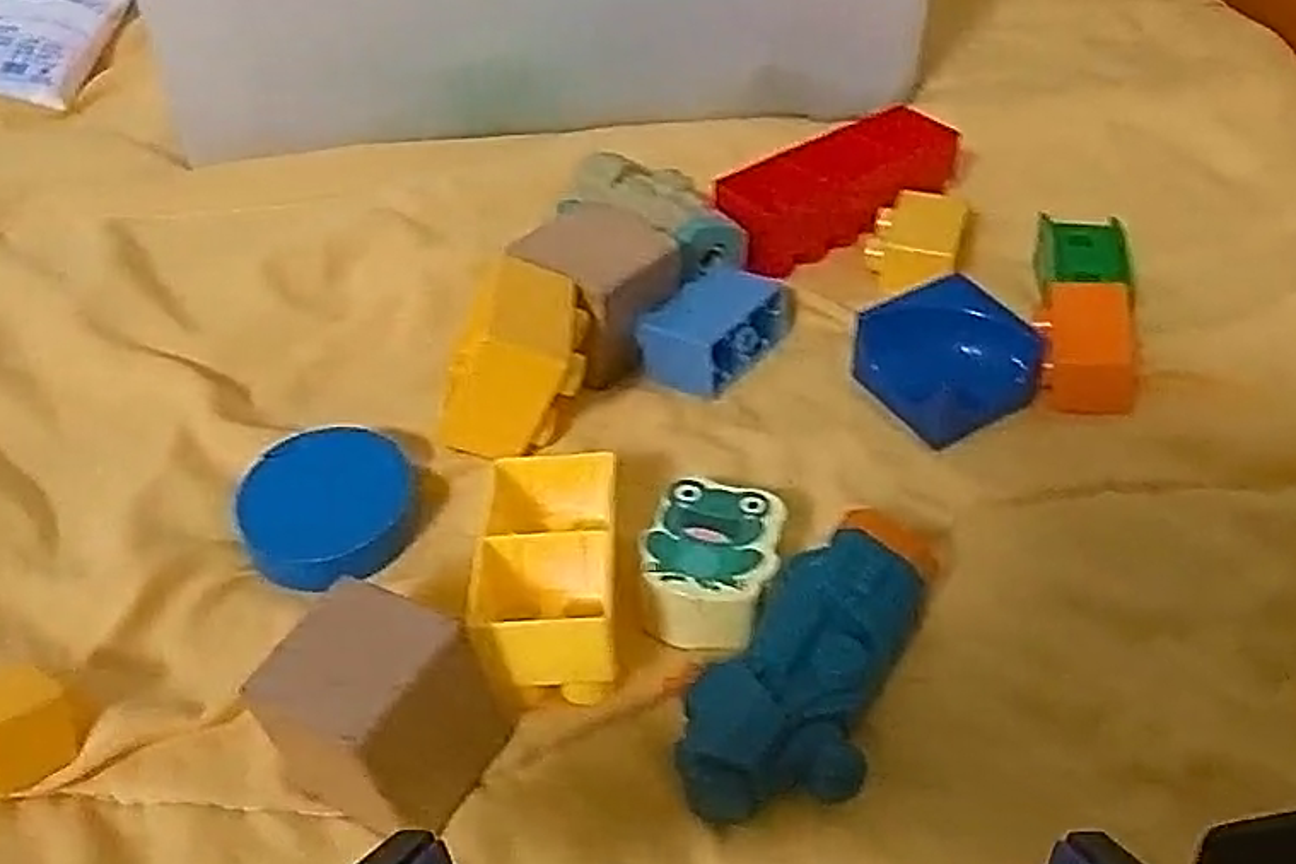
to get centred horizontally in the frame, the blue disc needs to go right.
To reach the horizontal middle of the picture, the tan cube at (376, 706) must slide right.
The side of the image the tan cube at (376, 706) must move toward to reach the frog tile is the right.
